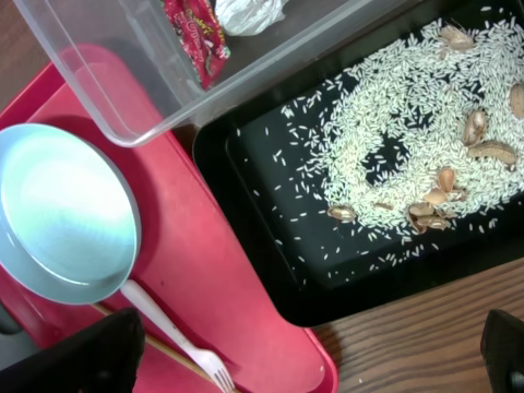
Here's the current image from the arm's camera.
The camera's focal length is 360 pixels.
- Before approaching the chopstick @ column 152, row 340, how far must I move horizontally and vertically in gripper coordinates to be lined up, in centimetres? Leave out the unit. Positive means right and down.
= [-17.2, 22.4]
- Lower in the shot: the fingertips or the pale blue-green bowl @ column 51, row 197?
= the fingertips
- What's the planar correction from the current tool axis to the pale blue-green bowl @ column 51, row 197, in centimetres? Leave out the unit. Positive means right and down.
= [-26.5, 7.7]
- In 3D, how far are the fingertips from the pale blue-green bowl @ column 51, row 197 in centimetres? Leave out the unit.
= 37.1
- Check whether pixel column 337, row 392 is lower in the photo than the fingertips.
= yes
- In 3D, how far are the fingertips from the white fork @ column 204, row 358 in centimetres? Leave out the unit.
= 32.5
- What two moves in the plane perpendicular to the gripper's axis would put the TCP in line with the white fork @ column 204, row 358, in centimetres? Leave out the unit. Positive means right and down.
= [-11.4, 23.7]
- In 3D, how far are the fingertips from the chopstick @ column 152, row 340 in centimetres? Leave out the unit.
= 34.9
